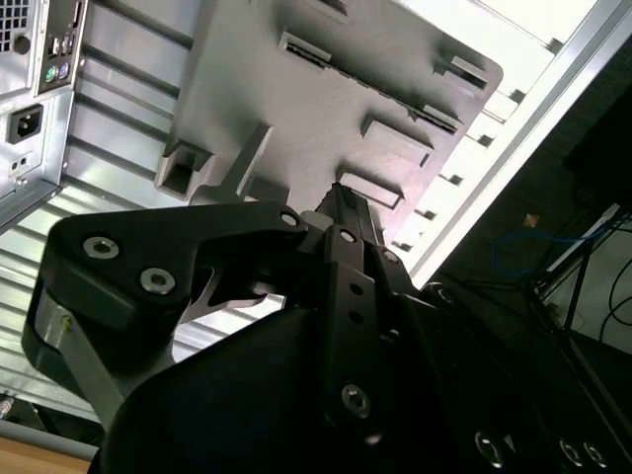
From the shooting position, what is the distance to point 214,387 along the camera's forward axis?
0.06 m

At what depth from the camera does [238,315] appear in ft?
1.43

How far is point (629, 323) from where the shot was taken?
133.6 centimetres

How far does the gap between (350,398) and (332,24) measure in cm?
27.2

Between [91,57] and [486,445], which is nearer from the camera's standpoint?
[486,445]

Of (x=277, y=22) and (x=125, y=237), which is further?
(x=277, y=22)

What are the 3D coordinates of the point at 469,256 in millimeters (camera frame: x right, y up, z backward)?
(528, -77, -1333)

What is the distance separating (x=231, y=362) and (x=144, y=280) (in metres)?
0.02

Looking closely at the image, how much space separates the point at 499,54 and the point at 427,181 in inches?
4.22

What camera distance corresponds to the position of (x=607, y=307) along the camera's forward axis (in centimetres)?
130.1

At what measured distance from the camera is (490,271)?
1.36 meters

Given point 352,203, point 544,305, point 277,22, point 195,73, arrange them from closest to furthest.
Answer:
point 352,203 < point 277,22 < point 195,73 < point 544,305

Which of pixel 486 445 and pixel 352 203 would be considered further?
pixel 352 203

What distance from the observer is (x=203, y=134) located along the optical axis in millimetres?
321

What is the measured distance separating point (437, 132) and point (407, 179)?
5.3 cm

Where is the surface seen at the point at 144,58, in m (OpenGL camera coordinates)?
(-0.130, 0.134, -0.297)

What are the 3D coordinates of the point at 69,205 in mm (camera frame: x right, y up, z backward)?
(-233, 27, -369)

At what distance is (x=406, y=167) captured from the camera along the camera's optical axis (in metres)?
0.33

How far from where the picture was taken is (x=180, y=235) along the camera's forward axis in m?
0.09

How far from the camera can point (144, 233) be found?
0.283ft

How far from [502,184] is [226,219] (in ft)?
0.99

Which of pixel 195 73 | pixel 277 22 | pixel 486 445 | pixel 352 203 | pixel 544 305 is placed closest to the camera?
pixel 486 445

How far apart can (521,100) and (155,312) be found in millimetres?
322
